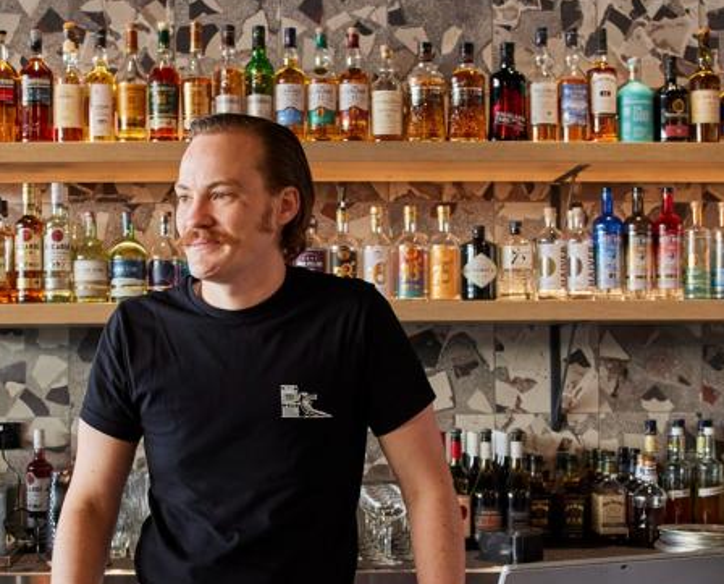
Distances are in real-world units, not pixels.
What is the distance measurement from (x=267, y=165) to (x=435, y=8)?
2.06m

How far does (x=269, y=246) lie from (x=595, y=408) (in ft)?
6.88

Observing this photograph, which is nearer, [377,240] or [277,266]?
[277,266]

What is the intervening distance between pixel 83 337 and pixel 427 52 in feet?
4.38

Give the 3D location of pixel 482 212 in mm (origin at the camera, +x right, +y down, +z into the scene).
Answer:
(366, -240, 4159)

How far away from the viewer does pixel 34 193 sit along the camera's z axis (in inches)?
156

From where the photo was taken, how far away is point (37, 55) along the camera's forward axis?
3937 millimetres

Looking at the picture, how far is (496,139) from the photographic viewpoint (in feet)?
12.7

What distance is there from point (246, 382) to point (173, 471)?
20 cm

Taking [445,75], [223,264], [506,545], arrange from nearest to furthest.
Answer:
1. [223,264]
2. [506,545]
3. [445,75]

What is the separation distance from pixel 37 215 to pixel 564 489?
1.76 meters

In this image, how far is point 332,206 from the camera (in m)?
4.10

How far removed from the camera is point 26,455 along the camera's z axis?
3996mm

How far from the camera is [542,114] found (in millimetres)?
3940

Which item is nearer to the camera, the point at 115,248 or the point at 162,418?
the point at 162,418

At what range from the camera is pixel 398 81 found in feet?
13.3

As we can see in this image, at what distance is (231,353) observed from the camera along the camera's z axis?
92.2 inches

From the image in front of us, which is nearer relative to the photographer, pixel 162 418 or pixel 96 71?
pixel 162 418

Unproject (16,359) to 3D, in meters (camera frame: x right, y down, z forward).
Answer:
(-1.06, 0.21, 4.02)

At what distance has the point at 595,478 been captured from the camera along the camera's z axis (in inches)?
157

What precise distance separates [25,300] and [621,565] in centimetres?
259

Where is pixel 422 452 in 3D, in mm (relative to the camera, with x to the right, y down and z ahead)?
(104, 278, 2300)

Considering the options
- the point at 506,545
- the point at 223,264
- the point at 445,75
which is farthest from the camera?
the point at 445,75
